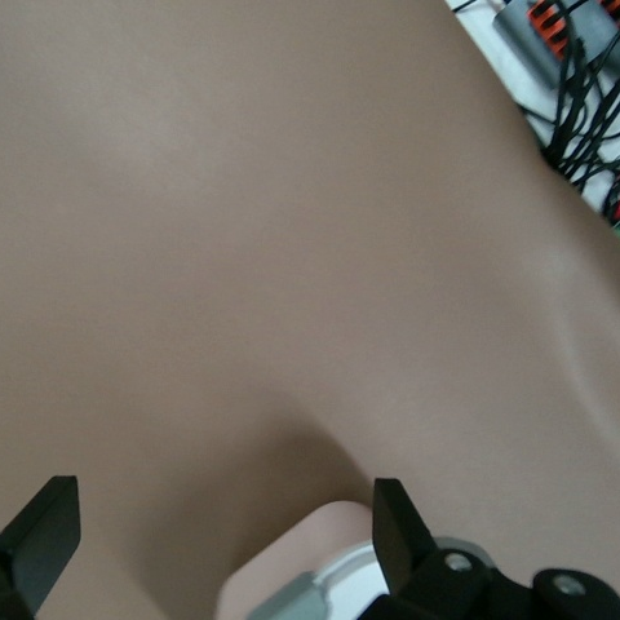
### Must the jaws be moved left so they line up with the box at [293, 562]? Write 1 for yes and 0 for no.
0

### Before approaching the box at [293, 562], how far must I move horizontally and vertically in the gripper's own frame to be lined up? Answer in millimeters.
Right 42 millimeters and down 178 millimeters.

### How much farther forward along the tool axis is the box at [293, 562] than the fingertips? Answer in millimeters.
Approx. 259 millimeters.

